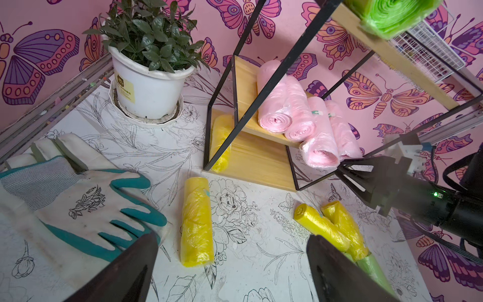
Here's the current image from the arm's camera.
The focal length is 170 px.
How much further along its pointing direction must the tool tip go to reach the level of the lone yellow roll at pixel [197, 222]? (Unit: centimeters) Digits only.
14

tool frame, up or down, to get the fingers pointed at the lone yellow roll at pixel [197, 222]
down

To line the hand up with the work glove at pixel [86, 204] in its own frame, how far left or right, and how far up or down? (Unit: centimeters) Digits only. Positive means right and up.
-22, -10

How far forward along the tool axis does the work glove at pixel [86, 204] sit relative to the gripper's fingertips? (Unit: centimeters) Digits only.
13

